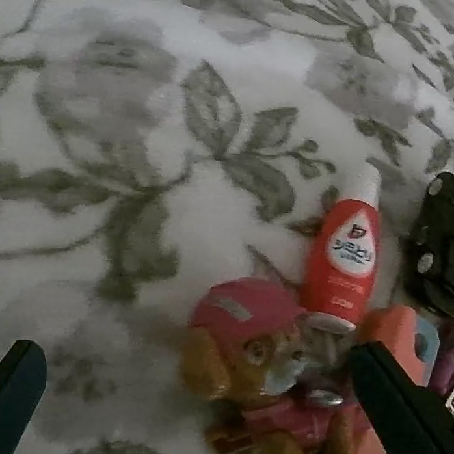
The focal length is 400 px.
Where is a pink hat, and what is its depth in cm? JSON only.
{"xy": [236, 311], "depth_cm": 11.6}
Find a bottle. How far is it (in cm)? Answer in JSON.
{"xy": [341, 265], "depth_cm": 14.4}
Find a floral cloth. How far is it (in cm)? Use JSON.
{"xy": [62, 68], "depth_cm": 15.2}
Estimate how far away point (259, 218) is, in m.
0.159
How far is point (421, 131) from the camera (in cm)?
19.7
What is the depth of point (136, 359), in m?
0.132
